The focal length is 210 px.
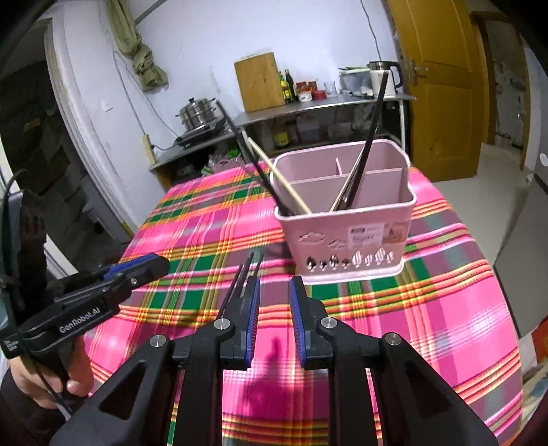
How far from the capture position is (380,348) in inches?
2.53

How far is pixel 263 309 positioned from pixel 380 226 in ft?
0.566

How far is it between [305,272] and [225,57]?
1.699 m

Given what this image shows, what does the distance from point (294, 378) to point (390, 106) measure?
167.8 cm

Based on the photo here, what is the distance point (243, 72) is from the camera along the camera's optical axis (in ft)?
4.065

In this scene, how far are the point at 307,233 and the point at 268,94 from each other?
1.489m

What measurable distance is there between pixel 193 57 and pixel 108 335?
182.0 cm

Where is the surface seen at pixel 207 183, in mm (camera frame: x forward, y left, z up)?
(631, 206, 148)

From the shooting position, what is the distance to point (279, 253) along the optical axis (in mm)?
322

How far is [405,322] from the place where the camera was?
0.186 metres

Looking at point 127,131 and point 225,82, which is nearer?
point 127,131

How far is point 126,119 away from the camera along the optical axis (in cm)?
104.4

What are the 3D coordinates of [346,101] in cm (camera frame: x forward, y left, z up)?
(102.6, -43.4, 76.6)

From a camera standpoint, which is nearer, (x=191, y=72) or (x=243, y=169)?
(x=243, y=169)

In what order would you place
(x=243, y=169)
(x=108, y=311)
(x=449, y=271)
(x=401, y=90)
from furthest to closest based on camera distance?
1. (x=401, y=90)
2. (x=243, y=169)
3. (x=449, y=271)
4. (x=108, y=311)

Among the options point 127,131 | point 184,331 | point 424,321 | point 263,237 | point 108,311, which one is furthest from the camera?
point 127,131

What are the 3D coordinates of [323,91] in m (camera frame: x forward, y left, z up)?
(1.233, -0.359, 0.986)

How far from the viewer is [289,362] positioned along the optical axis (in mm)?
197

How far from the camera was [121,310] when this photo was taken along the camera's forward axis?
1.056 ft

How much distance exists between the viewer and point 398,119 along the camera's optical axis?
1112 mm

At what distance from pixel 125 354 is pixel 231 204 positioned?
38.7cm

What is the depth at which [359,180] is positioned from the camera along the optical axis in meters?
0.163

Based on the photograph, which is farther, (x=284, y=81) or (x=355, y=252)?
(x=284, y=81)
